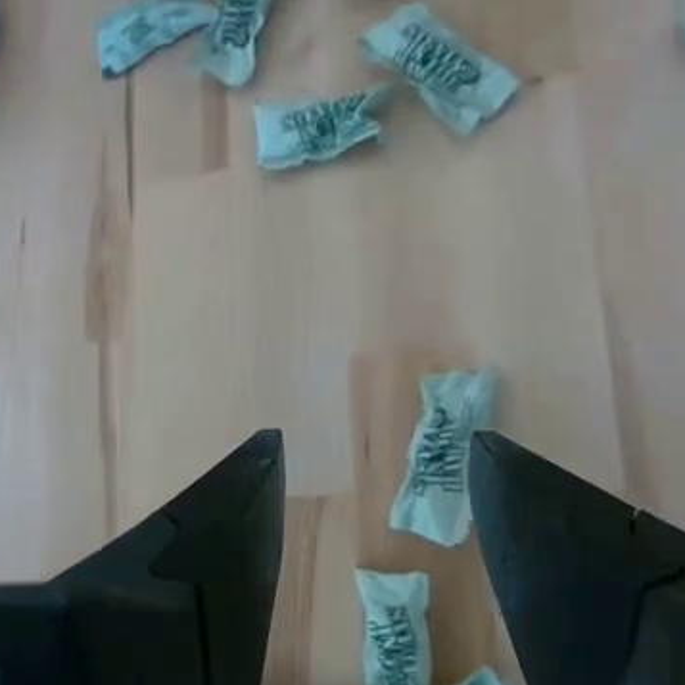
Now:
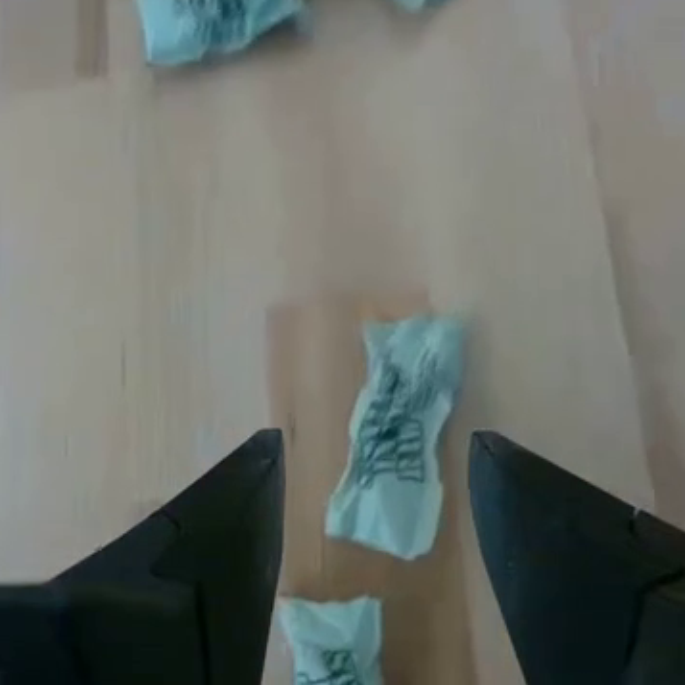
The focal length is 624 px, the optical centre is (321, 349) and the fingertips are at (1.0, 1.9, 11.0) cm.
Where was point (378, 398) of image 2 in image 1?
[430, 430]
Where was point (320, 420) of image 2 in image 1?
[387, 445]
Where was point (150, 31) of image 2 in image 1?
[263, 142]
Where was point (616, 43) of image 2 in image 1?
[617, 165]
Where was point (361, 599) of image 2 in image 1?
[414, 573]
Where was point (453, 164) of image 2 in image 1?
[491, 254]
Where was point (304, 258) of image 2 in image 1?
[376, 321]
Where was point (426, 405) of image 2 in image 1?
[466, 437]
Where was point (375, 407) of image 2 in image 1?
[427, 437]
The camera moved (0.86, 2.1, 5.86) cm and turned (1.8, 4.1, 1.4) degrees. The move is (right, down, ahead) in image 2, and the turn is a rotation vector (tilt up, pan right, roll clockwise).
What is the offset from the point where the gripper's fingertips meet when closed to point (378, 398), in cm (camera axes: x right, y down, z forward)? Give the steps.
Same point in image 1: (430, 430)
Lens distortion: small
Without the rotation = (430, 430) rotated by (-1.8, -4.1, -1.4) degrees = (387, 447)
Shift in y = 447 - 398 = 49 px
Pixels from centre = 447 - 349 = 98 px
Depth = (focal length * move down - pixels from centre * move ahead) / shift = (624 * 2.1 - 98 * 5.86) / 49 = (1310.4 - 574.28) / 49 = 736.12 / 49 = 15.0 cm
Right of the camera = (x - centre x) * depth / focal length = (378 - 321) * 15.0 / 624 = 1.4 cm
Down from the camera = (y - centre y) * depth / focal length = (398 - 349) * 15.0 / 624 = 1.2 cm
From the fingertips = (right, down, depth) - fingertips = (1.4, 1.2, 15.0) - (1.0, 1.9, 11.0) = (0.4, -0.7, 4.0) cm
Between the fingers? no
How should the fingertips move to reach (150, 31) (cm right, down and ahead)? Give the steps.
Same point in image 1: (263, 142)
Lens distortion: small
Without the rotation = (263, 142) rotated by (-1.8, -4.1, -1.4) degrees = (214, 164)
Shift in y = 164 - 31 = 133 px
Pixels from centre = 164 - 349 = -185 px
Depth = (focal length * move down - pixels from centre * move ahead) / shift = (624 * 2.1 - (-185) * 5.86) / 133 = (1310.4 - (-1084.1)) / 133 = 2394.5 / 133 = 18.0 cm
Right of the camera = (x - centre x) * depth / focal length = (150 - 321) * 18.0 / 624 = -4.9 cm
Down from the camera = (y - centre y) * depth / focal length = (31 - 349) * 18.0 / 624 = -9.2 cm
From the fingertips = (right, down, depth) - fingertips = (-4.9, -9.2, 18.0) - (1.0, 1.9, 11.0) = (-5.9, -11.1, 7.0) cm
Between the fingers? no
